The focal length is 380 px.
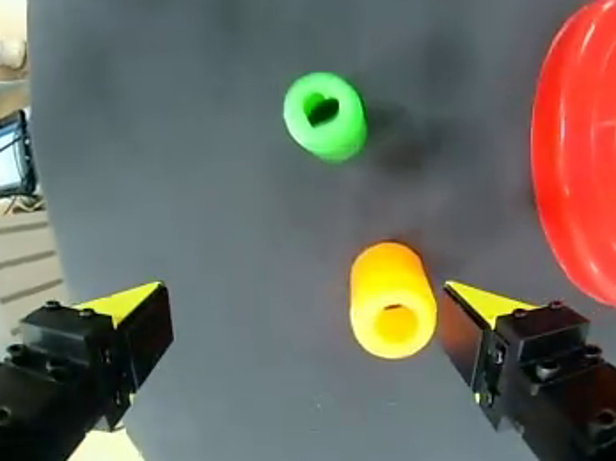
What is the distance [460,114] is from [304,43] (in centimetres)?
7.6

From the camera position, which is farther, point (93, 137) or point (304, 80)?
point (93, 137)

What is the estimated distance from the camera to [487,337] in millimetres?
72

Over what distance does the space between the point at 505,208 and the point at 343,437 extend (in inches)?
5.52

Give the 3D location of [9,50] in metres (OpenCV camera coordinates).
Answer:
(-1.217, -0.640, 1.019)

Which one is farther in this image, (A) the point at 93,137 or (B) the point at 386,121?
(A) the point at 93,137

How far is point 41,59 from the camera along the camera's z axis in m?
0.18

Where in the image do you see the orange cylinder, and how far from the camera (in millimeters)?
(391, 296), 110 millimeters

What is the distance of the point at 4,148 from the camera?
0.63 metres

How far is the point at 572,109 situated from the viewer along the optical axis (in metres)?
0.12

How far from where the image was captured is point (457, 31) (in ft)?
0.45

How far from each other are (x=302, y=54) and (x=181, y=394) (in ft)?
0.63

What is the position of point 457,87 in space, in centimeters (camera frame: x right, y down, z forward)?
(6.4, -5.9, 14.3)

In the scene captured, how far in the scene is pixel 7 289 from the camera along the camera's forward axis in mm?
317

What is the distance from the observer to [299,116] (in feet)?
0.34

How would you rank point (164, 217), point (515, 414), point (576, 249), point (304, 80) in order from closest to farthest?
1. point (515, 414)
2. point (304, 80)
3. point (576, 249)
4. point (164, 217)

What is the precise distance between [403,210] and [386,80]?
56 millimetres

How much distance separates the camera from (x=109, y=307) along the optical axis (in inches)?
3.37
